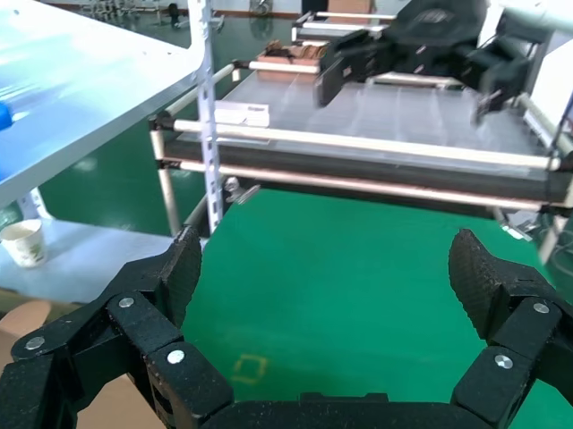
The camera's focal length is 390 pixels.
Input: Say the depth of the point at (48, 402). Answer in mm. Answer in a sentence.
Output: The distance between the lens and the point at (48, 402) is 81mm.
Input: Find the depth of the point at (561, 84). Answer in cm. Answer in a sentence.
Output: The point at (561, 84) sits 146.5cm from the camera.
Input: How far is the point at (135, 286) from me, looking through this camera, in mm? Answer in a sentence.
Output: The z-distance from the camera to the point at (135, 286) is 117mm.
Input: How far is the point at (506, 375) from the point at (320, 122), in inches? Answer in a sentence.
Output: Measured in 3D, the distance from the point at (506, 375) to the point at (320, 122) is 42.9in.
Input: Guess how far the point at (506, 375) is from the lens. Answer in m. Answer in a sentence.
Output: The point at (506, 375) sits 0.077m from the camera.
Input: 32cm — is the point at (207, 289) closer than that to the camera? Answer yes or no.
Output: No
